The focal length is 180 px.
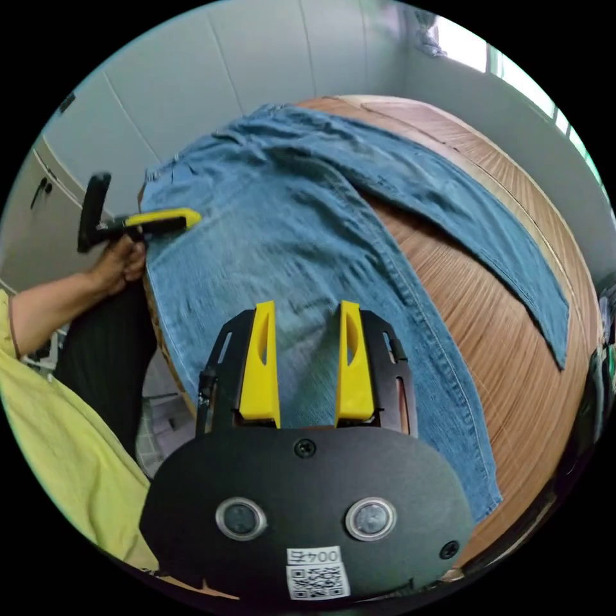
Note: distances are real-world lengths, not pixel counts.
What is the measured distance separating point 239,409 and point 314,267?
16.1 centimetres

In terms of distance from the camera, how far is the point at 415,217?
0.21 meters

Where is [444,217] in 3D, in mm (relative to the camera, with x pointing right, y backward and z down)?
(208, -200, -139)

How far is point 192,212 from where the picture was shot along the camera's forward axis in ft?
0.76

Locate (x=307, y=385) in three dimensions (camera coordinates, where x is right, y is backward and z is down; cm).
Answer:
(0.2, -15.9, 6.9)

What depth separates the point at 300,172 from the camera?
0.24 meters

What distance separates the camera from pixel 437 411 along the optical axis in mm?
137

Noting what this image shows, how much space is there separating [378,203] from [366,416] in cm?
26.3

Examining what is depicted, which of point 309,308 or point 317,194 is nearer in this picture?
point 309,308

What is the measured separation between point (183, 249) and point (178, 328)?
12.2cm

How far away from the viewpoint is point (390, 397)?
64mm

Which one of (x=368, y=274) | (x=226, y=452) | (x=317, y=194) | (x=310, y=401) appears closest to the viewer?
(x=226, y=452)

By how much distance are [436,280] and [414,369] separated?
0.11 m

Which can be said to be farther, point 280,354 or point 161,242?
point 161,242

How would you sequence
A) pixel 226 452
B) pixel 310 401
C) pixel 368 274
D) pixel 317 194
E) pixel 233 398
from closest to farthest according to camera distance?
pixel 226 452 → pixel 233 398 → pixel 310 401 → pixel 368 274 → pixel 317 194

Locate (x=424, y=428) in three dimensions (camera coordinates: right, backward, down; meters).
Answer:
(0.119, -0.135, 0.117)

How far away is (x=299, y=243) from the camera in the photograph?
20.4cm

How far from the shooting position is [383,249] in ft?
0.62

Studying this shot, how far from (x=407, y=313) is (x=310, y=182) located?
0.23 metres

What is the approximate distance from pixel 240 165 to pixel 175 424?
3.676 ft

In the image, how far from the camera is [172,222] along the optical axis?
0.21 m

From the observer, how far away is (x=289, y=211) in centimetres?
22.1

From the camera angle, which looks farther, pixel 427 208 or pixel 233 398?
pixel 427 208
